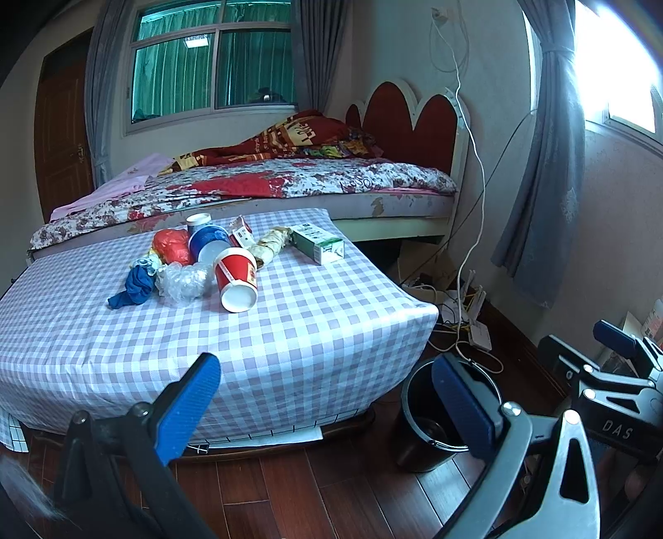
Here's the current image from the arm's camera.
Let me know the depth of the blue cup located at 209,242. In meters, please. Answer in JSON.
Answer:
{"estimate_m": 0.405}
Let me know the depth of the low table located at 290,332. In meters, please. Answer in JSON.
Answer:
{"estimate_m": 0.319}
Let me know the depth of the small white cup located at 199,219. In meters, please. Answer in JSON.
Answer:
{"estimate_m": 0.458}
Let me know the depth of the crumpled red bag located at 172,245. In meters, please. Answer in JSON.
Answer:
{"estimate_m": 0.416}
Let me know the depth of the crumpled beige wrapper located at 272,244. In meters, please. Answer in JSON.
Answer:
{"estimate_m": 0.471}
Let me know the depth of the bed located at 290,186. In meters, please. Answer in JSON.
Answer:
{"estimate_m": 0.800}
